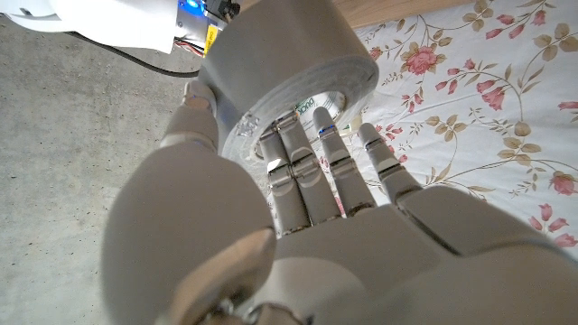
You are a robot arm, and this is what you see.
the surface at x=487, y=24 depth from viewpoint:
0.358 m.
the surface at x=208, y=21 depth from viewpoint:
0.244 m.
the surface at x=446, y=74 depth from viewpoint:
0.402 m.
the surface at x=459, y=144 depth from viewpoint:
0.386 m.
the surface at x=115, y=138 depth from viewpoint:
0.725 m.
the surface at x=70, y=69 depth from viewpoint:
0.643 m.
